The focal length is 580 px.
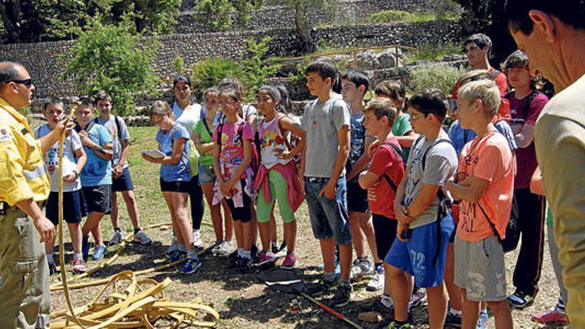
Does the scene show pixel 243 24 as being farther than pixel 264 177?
Yes

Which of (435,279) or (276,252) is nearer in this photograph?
(435,279)

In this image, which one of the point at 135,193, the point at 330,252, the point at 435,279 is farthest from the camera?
the point at 135,193

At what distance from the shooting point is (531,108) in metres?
4.57

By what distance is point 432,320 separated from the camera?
12.6 feet

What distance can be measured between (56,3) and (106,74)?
14.9 meters

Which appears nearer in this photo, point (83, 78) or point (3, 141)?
point (3, 141)

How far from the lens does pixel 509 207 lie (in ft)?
11.6

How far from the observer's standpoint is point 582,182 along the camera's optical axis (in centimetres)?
120

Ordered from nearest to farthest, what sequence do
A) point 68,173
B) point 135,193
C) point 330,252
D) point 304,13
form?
point 330,252 < point 68,173 < point 135,193 < point 304,13

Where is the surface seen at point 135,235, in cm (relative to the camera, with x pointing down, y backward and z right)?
(91, -739, -202)

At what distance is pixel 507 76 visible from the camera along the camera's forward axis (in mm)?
4680

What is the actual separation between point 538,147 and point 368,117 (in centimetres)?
318

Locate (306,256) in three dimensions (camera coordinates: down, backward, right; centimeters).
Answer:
(102, -636, 16)

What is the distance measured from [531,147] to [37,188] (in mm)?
3885

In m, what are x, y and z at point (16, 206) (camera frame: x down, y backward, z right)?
(0.29, -4.01, -1.92)

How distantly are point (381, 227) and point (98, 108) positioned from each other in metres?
4.29

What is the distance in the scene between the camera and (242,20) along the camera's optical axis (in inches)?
1367

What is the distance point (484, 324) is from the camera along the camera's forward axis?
4.28 meters

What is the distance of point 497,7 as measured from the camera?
17234 mm

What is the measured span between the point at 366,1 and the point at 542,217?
35.0 meters

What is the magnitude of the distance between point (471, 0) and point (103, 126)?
1626 cm

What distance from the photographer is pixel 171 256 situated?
657 cm
